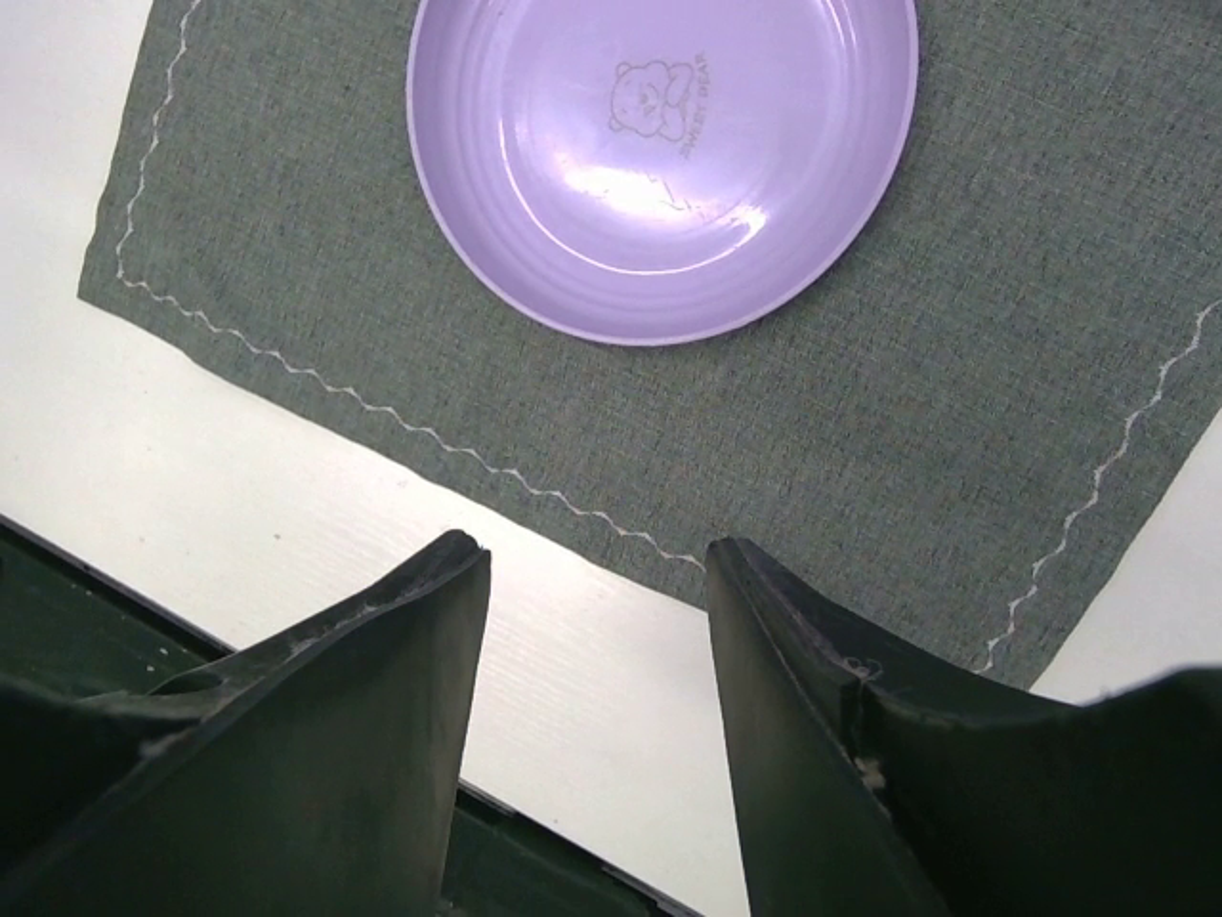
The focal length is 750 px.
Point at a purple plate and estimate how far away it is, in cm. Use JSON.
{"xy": [646, 170], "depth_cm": 31.3}
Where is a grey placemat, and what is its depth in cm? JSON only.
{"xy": [951, 430], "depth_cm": 30.5}
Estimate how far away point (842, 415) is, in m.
0.314
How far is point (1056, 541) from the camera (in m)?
0.302
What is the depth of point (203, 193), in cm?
36.3
